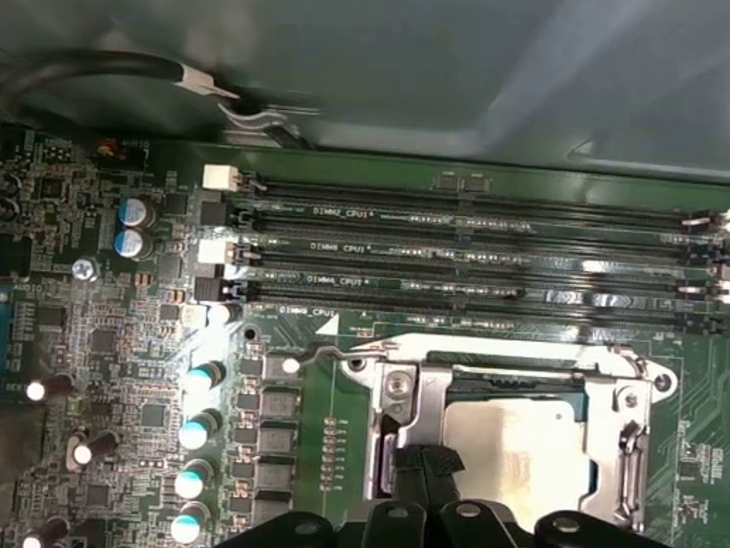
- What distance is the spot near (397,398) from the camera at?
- I'd say 16.4cm.
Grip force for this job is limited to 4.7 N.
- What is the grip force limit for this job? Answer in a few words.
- 4.7 N
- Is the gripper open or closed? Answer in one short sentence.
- The gripper looks closed, with its two fingertips together.
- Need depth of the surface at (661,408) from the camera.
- Looks like 17.0cm.
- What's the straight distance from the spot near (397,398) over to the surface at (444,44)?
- Somewhere around 10.1cm.
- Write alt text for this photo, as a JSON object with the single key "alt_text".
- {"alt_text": "A black robot gripper over a green circuit board with a processor in a metal socket and a row of long memory slots."}
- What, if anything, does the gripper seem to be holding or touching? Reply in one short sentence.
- It doesn't appear to be holding anything, though its dark fingertips are over the edge of the metal processor socket frame and may be touching it.
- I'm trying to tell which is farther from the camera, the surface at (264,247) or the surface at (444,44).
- The surface at (264,247).
